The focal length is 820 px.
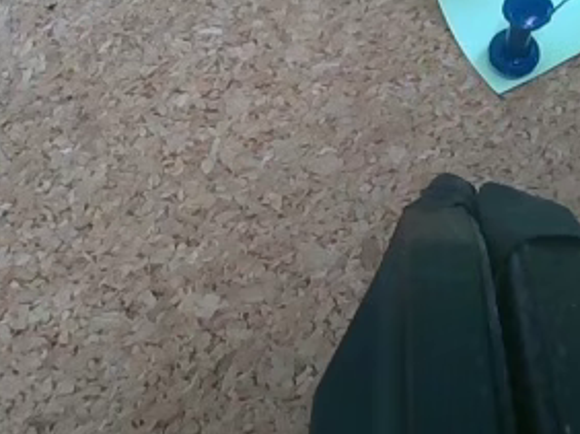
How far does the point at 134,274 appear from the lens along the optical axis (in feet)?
0.357

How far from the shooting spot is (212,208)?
0.112 m

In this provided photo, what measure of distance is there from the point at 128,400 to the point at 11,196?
3.5 centimetres

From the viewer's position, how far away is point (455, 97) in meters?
0.115

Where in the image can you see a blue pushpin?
[517, 38]

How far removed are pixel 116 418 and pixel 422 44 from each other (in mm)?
66

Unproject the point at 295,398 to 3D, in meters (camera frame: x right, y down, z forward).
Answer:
(0.001, 0.021, 0.098)

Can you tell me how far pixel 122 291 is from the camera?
0.354 ft

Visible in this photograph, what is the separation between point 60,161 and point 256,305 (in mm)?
37

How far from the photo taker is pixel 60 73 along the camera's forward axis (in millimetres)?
127

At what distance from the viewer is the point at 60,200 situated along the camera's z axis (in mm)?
116

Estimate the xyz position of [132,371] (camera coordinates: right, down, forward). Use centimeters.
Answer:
(-1.9, 1.8, 10.3)

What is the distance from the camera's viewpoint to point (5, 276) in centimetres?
11.1

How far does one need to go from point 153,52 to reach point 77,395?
52mm

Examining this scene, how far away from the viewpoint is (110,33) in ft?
0.423
